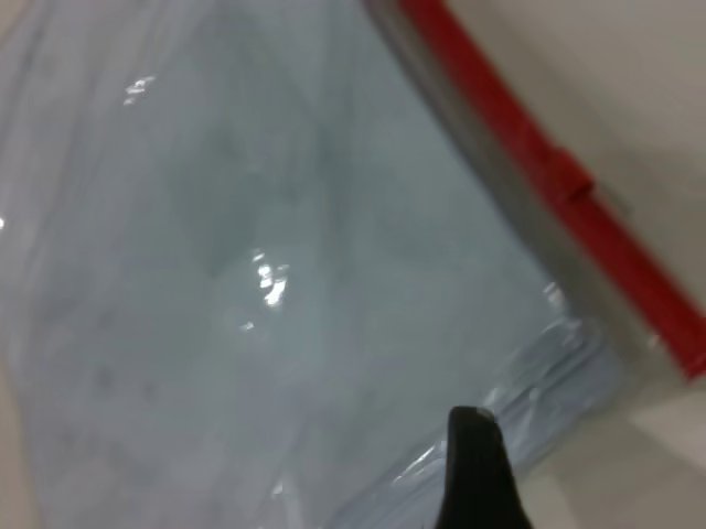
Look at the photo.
does the camera sit more than 40cm from the zipper seen at [519, 127]

No.

does the camera sit more than 40cm from the spot at pixel [320, 132]

No.

does the camera sit more than 13cm from the spot at pixel [273, 289]

Yes.

does the camera sit more than 36cm from the spot at pixel [147, 60]

No.

does the camera sit more than 50cm from the spot at pixel [99, 417]

No.

does the camera sit more than 55cm from the spot at pixel [274, 249]

No.

Depth estimate for the spot at pixel [514, 506], please.

Approx. 9.1cm.

Distance from the spot at pixel [320, 132] to the zipper seen at [519, 127]?

Approx. 7.6cm.

